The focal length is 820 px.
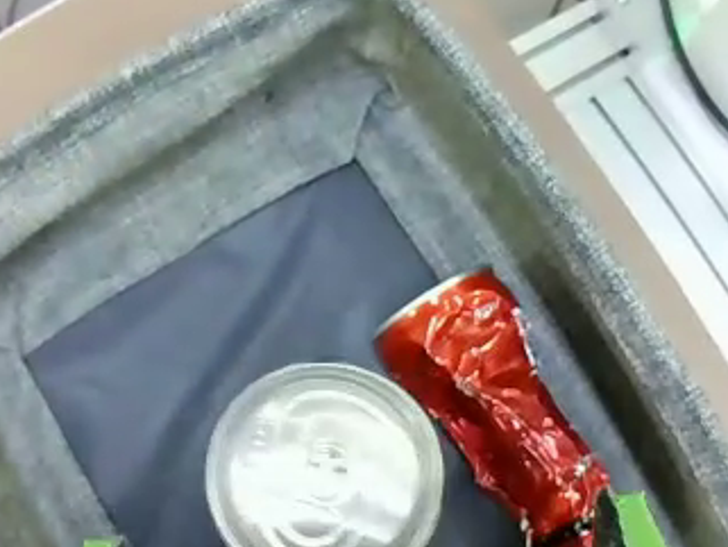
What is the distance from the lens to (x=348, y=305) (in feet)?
1.068

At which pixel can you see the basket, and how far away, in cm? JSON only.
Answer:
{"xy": [48, 198], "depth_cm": 27.9}

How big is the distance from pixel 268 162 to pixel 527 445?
151 mm

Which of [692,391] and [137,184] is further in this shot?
[137,184]

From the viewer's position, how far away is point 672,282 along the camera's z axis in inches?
13.32

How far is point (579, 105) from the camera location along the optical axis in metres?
0.508

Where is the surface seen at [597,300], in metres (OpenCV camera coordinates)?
(0.076, 0.008, 0.260)

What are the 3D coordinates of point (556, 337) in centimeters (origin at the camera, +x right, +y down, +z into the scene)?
(7.7, 2.5, 32.0)

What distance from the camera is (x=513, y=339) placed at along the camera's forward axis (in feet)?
0.910

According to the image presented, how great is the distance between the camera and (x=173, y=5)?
0.365m

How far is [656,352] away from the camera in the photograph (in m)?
0.245

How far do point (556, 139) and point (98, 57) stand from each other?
209 millimetres

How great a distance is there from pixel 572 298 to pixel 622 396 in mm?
56

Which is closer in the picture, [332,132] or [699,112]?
[332,132]

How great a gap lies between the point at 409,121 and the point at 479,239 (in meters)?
0.056

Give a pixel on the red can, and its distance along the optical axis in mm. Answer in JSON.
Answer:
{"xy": [497, 411], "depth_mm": 272}

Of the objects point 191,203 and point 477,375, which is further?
point 191,203

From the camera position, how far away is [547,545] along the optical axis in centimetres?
26.5

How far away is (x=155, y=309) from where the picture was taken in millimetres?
322
